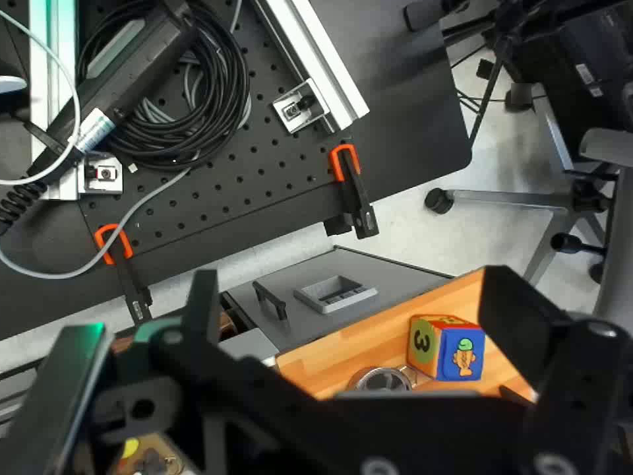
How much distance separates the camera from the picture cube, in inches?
26.8 inches
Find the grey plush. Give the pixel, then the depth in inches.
I can't tell, because I don't see any grey plush.
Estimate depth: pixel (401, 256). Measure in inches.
55.0 inches
